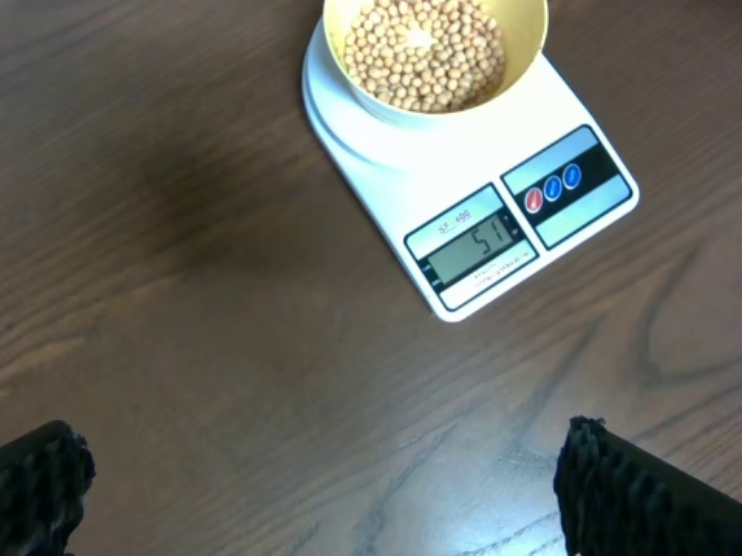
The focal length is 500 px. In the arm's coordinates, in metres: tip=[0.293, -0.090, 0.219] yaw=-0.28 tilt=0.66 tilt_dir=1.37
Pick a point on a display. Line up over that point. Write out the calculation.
Display: pixel (486, 238)
Going straight down, the gripper lands at: (345, 405)
Gap right in the picture ≈ 0.087 m
Gap up in the picture ≈ 0.102 m
Picture right, in the arm's axes = (cos(yaw), sin(yaw)) = (cos(-0.28), sin(-0.28)) = (0.961, -0.276)
Picture up, in the arm's axes = (-sin(yaw), cos(yaw)) = (0.276, 0.961)
Move = gap right * picture right + gap up * picture up = 0.087 * (0.961, -0.276) + 0.102 * (0.276, 0.961) = (0.112, 0.074) m
New position = tip + move = (0.293, -0.090) + (0.112, 0.074) = (0.405, -0.016) m
Distance to move = sqrt(0.112^2 + 0.074^2) = 0.134 m
Lined up before the move (within 0.02 m)? 0.134 >= 0.02, so no
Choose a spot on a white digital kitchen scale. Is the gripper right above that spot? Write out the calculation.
White digital kitchen scale: pixel (489, 193)
Going straight down, the gripper lands at: (345, 405)
Gap right in the picture ≈ 0.090 m
Gap up in the picture ≈ 0.129 m
Picture right, in the arm's axes = (cos(yaw), sin(yaw)) = (cos(-0.28), sin(-0.28)) = (0.961, -0.276)
Picture up, in the arm's axes = (-sin(yaw), cos(yaw)) = (0.276, 0.961)
Move = gap right * picture right + gap up * picture up = 0.090 * (0.961, -0.276) + 0.129 * (0.276, 0.961) = (0.122, 0.099) m
New position = tip + move = (0.293, -0.090) + (0.122, 0.099) = (0.415, 0.009) m
Distance to move = sqrt(0.122^2 + 0.099^2) = 0.157 m
Lined up (within 0.02 m)? 0.157 >= 0.02, so no
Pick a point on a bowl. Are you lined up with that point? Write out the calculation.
Bowl: pixel (524, 31)
Going straight down, the gripper lands at: (345, 405)
Gap right in the picture ≈ 0.103 m
Gap up in the picture ≈ 0.207 m
Picture right, in the arm's axes = (cos(yaw), sin(yaw)) = (cos(-0.28), sin(-0.28)) = (0.961, -0.276)
Picture up, in the arm's axes = (-sin(yaw), cos(yaw)) = (0.276, 0.961)
Move = gap right * picture right + gap up * picture up = 0.103 * (0.961, -0.276) + 0.207 * (0.276, 0.961) = (0.156, 0.170) m
New position = tip + move = (0.293, -0.090) + (0.156, 0.170) = (0.449, 0.080) m
Distance to move = sqrt(0.156^2 + 0.170^2) = 0.231 m
Lined up (within 0.02 m)? 0.231 >= 0.02, so no
